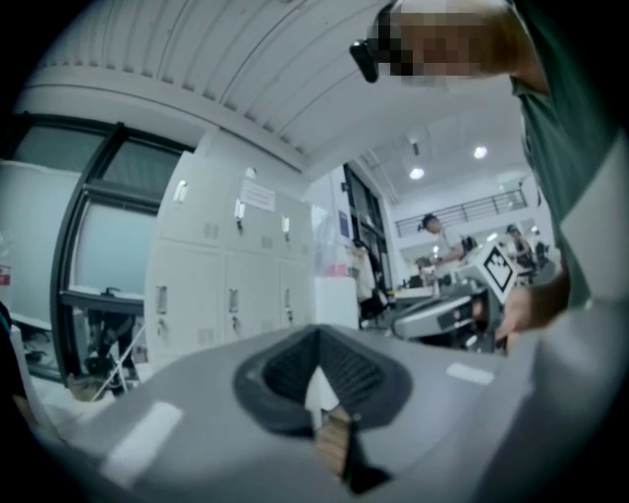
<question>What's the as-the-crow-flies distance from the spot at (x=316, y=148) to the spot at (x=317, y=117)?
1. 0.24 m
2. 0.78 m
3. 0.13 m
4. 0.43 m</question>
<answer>4</answer>
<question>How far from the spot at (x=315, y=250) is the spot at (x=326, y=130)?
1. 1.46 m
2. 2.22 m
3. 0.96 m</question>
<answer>1</answer>
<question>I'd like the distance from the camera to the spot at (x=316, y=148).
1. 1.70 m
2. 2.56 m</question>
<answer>1</answer>
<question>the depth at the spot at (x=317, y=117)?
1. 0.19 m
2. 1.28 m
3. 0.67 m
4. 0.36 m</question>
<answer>2</answer>
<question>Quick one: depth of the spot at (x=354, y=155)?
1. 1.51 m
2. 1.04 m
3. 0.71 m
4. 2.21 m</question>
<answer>1</answer>
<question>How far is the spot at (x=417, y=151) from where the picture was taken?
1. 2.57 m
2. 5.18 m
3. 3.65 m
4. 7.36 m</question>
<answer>3</answer>
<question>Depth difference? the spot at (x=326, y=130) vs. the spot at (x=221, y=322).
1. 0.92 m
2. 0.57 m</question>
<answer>1</answer>
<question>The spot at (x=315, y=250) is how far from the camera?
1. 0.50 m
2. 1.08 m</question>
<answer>2</answer>
